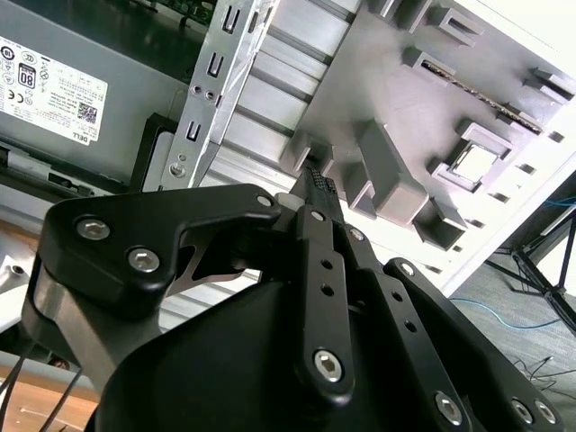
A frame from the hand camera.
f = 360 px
Who's closer to the camera, pixel 237,360 or pixel 527,310? Tell me briefly. Pixel 237,360.
pixel 514,292 vs pixel 381,235, which is further away
Answer in a sentence. Pixel 514,292 is deeper.
Pixel 402,281 — depth? Roughly is fine. Answer in a sentence. I'd estimate 4 inches.
In this picture, how far from the camera is pixel 472,20? Roughly is fine. Answer in a sentence. That's 12 inches.
Are the camera and pixel 44,382 less than 17 inches apart? No.
What's the as-the-crow-flies distance from pixel 381,235 to pixel 527,310? Roughly is fine. Tell me briefly. About 65 inches.
